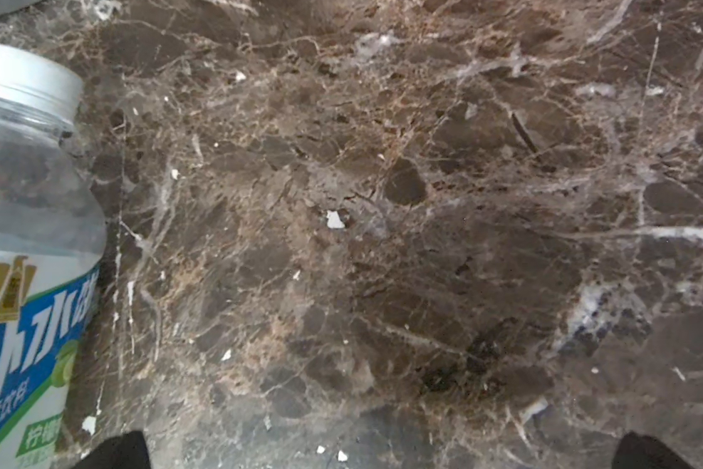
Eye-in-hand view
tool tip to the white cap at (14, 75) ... 15.6 cm.
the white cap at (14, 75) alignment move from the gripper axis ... 11.5 cm left and 4.9 cm up.
